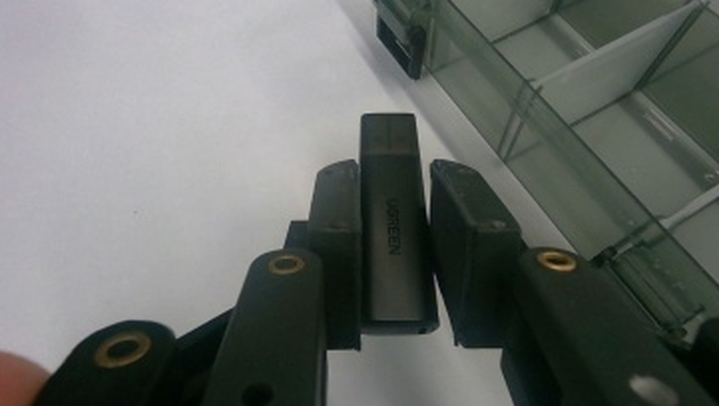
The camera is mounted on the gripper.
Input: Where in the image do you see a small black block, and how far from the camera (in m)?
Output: x=393, y=229, 0.102 m
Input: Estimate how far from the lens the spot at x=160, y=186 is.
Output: 0.162 m
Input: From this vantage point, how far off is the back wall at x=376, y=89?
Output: back wall not found
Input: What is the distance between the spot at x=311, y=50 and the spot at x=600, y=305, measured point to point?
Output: 0.157 m
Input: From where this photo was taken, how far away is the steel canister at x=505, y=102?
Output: no steel canister in this image
